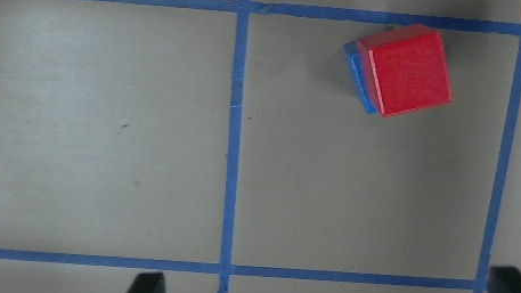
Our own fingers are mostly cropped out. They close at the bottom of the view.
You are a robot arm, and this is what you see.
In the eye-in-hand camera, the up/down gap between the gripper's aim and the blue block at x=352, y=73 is 4 cm up.
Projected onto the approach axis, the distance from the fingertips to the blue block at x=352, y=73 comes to 25 cm.
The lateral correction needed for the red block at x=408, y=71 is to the right.
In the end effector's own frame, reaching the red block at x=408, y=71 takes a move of 7 cm right, 5 cm up and 20 cm forward.
